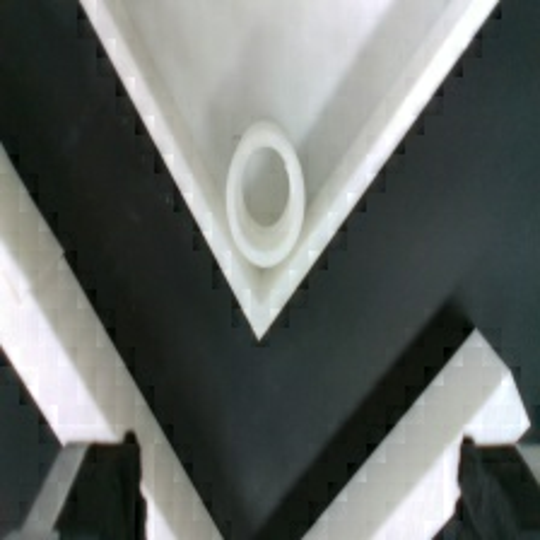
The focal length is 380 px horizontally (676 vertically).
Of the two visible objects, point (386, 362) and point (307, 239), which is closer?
point (307, 239)

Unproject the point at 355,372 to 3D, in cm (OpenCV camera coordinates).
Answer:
(4.3, 3.2, 20.2)

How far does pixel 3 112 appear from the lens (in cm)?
17.3

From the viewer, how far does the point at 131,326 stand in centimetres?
19.3

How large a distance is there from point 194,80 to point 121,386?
9.0 centimetres

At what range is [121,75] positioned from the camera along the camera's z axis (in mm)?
140

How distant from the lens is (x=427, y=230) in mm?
191

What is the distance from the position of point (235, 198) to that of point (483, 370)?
12.9 cm

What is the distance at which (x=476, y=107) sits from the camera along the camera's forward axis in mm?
182

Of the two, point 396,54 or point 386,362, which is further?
point 386,362

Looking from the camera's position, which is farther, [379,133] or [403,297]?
[403,297]

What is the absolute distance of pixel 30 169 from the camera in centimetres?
17.8

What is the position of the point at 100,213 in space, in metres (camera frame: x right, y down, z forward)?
(-0.083, -0.014, 0.183)

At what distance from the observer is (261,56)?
0.565ft

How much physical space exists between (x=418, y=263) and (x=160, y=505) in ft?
0.468

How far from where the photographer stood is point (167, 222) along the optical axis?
0.606 feet

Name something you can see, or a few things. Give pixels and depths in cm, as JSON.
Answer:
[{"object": "round socket", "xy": [263, 194], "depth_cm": 18.3}]

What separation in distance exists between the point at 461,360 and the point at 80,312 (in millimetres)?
190
